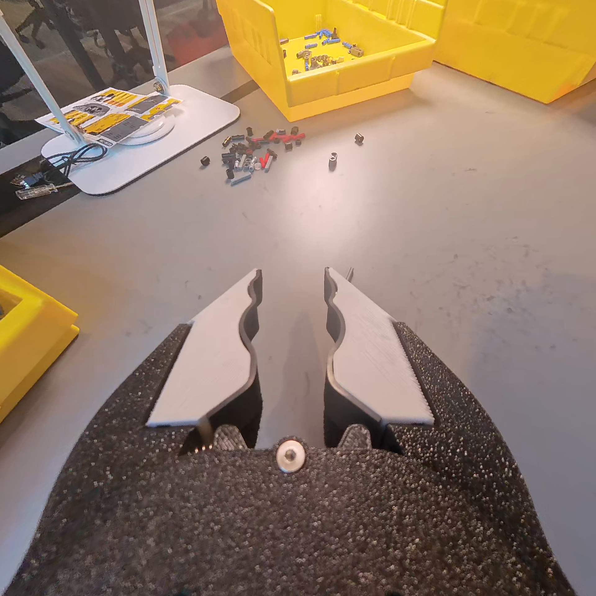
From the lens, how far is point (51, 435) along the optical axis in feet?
0.524

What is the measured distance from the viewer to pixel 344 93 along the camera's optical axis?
1.008ft

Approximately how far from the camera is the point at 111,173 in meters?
0.289

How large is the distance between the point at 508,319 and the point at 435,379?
0.157m

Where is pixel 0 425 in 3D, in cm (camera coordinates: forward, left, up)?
(16.4, 19.6, -8.3)

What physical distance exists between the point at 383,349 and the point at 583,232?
0.873ft

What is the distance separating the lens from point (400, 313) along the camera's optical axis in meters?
0.189

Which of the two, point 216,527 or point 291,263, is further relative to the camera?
point 291,263

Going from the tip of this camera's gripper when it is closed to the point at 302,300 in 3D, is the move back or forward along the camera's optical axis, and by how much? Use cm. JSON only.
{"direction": "forward", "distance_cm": 4.7}

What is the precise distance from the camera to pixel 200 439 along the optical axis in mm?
62

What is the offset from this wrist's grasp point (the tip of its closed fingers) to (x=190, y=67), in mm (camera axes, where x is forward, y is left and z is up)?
(283, 187, 387)

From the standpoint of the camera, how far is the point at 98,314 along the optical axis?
0.664 feet

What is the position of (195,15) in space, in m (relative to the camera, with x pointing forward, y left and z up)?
(1.822, 0.745, 2.055)

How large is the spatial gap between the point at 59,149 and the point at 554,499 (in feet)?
1.842

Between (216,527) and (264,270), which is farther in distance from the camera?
(264,270)

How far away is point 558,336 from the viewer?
0.570ft

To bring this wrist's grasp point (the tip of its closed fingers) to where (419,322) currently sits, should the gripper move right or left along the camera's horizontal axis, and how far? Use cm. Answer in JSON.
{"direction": "right", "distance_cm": 9.0}

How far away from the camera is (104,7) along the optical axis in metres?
1.295

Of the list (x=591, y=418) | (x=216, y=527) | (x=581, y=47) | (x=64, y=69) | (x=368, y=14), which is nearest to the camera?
(x=216, y=527)

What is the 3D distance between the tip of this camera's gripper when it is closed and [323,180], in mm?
165

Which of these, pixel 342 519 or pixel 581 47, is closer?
pixel 342 519

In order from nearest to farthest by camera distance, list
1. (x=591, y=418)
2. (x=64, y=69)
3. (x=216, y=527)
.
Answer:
(x=216, y=527) < (x=591, y=418) < (x=64, y=69)

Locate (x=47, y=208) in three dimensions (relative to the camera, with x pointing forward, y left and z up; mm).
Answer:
(269, 270, 96)

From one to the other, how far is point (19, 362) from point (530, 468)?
298 mm

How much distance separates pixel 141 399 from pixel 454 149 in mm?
365

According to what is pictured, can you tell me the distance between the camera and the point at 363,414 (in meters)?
0.066

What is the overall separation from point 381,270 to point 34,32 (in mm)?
4563
